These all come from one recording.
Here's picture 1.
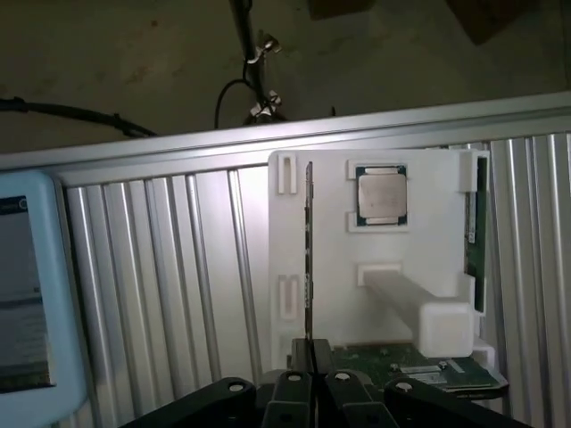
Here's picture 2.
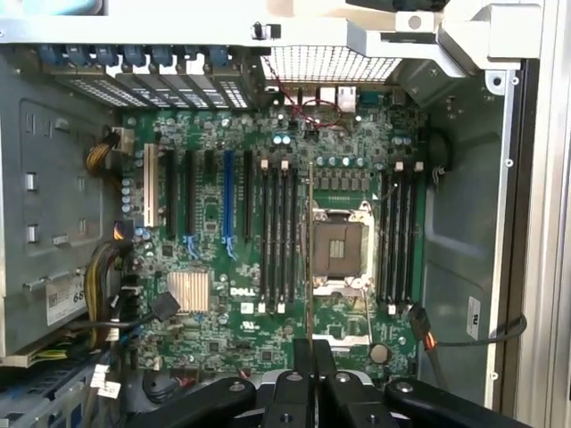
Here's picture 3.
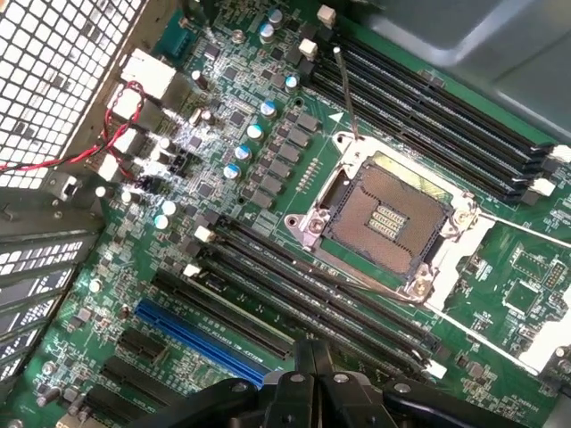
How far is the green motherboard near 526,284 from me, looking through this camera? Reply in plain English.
By my estimate, the green motherboard near 526,284 is 8.1 inches from the camera.
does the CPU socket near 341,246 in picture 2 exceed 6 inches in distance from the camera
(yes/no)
yes
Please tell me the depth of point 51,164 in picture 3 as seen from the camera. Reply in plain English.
Point 51,164 in picture 3 lies at roughly 6.6 inches from the camera.
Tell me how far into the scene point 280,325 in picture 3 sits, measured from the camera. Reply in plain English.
The scene depth at point 280,325 in picture 3 is 8.1 inches.
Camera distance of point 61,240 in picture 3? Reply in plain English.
Point 61,240 in picture 3 has a depth from the camera of 7.0 inches.
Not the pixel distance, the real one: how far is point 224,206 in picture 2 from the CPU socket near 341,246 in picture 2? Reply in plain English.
The actual distance between point 224,206 in picture 2 and the CPU socket near 341,246 in picture 2 is close to 5.2 inches.
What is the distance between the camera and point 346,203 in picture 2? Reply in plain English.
Measured from the camera, point 346,203 in picture 2 is 14.8 inches away.
